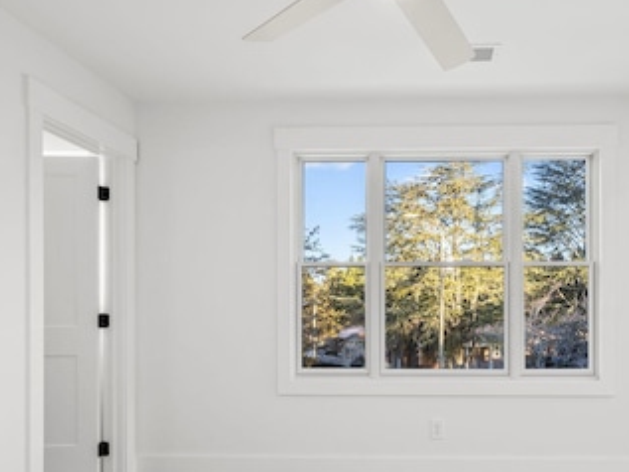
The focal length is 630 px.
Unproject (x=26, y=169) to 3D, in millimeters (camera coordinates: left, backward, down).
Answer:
(1319, -3212, -291)

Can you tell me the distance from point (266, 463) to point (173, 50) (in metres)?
2.46

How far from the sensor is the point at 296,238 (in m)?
4.21

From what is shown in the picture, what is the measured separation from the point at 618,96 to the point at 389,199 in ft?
5.14

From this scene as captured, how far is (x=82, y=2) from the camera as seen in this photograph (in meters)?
3.01

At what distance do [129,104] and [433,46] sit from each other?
2.55 meters

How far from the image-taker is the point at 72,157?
13.6ft

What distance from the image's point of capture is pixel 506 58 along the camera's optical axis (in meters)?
3.32

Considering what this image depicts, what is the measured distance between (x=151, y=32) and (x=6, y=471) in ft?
7.03

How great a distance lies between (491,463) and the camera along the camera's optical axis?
12.1 feet

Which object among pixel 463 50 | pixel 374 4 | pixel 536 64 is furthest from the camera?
pixel 536 64

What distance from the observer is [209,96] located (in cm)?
417

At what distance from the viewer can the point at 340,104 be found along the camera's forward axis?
4.13 metres

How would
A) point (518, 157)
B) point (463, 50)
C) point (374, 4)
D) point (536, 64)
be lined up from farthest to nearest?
1. point (518, 157)
2. point (536, 64)
3. point (374, 4)
4. point (463, 50)

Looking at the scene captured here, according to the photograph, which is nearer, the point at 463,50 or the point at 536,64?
the point at 463,50

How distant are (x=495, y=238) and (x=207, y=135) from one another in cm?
198

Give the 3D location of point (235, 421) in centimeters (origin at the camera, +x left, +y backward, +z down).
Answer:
(49, -403, 120)

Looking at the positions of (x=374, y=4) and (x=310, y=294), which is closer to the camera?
(x=374, y=4)

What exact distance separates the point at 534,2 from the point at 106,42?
2.09 meters

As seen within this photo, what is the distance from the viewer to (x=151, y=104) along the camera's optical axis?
434 centimetres

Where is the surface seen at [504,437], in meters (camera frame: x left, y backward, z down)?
(-1.20, -3.72, 1.27)

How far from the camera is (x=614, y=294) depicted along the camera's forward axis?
12.1 feet

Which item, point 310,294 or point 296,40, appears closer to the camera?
point 296,40
